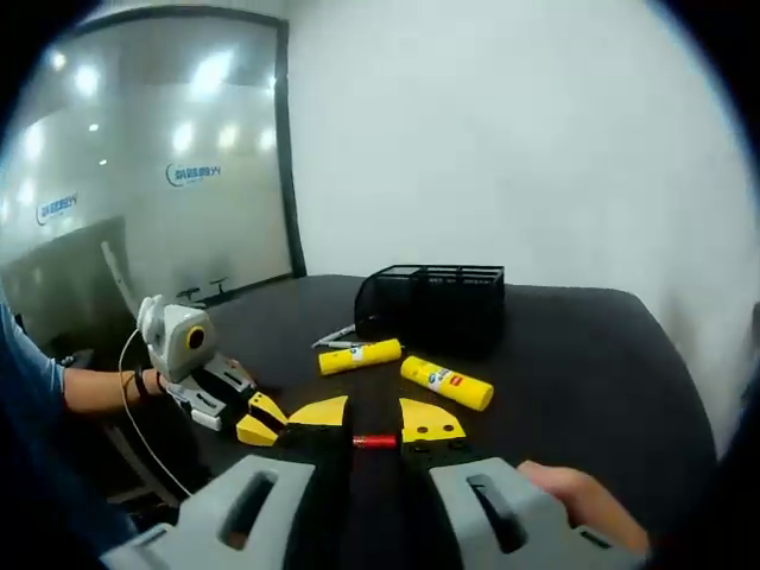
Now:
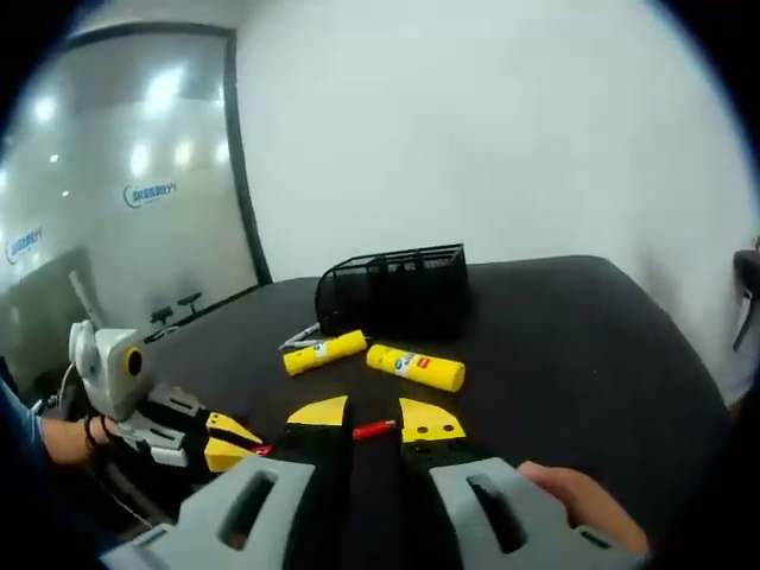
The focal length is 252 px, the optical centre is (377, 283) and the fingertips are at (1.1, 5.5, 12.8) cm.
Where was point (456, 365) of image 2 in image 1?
[486, 386]
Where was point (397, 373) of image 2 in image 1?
[429, 387]
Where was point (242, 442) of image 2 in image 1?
[274, 424]
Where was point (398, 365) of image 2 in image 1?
[431, 379]
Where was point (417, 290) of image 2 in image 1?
[455, 306]
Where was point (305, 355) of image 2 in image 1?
[341, 357]
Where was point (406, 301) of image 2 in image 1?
[444, 316]
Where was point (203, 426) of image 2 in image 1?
[246, 402]
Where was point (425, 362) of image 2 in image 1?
[458, 380]
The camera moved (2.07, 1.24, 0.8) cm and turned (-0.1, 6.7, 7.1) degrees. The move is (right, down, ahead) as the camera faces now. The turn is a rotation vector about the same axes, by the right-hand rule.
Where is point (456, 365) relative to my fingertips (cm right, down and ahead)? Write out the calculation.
Match in image 1: (486, 386)
Lens distortion: too large to triangulate
Depth by eye ≈ 21.6 cm
Right of the camera ≈ 7.3 cm
Down from the camera ≈ 7.6 cm
From the fingertips = (right, down, depth) - fingertips = (7.3, 7.6, 21.6) - (1.1, 5.5, 12.8) = (6.2, 2.1, 8.8) cm
Between the fingers? no
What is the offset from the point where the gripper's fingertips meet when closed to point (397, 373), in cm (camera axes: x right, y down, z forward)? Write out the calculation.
Match in image 1: (429, 387)
Lens distortion: too large to triangulate
Depth by eye ≈ 25.1 cm
Right of the camera ≈ 2.1 cm
Down from the camera ≈ 9.5 cm
From the fingertips = (right, down, depth) - fingertips = (2.1, 9.5, 25.1) - (1.1, 5.5, 12.8) = (1.0, 4.0, 12.3) cm
Between the fingers? no
